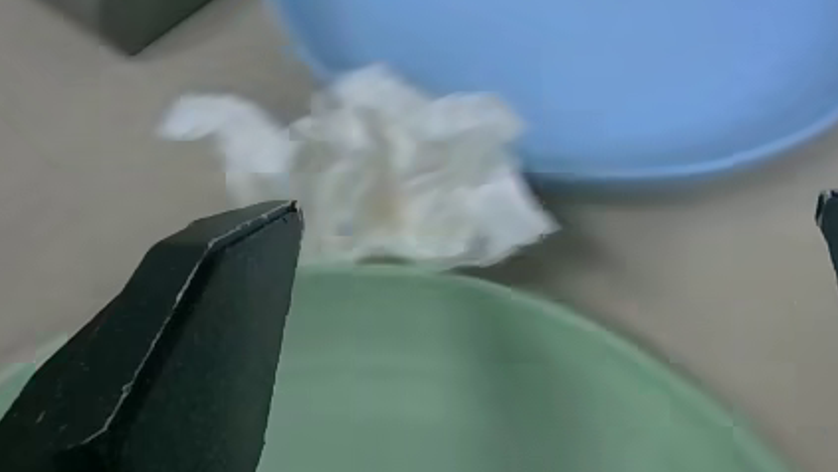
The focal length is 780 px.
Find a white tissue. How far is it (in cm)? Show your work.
Pixel: (397, 171)
Edges: (353, 260), (362, 70)
Apparent span = sqrt((362 - 353)^2 + (260 - 70)^2) = 190 px
True span: about 3.8 cm
Depth = focal length * true span / apparent span = 780 * 3.8 / 190 = 15.6 cm
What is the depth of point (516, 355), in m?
0.160
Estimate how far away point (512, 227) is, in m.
0.148
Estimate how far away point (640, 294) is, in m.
0.178
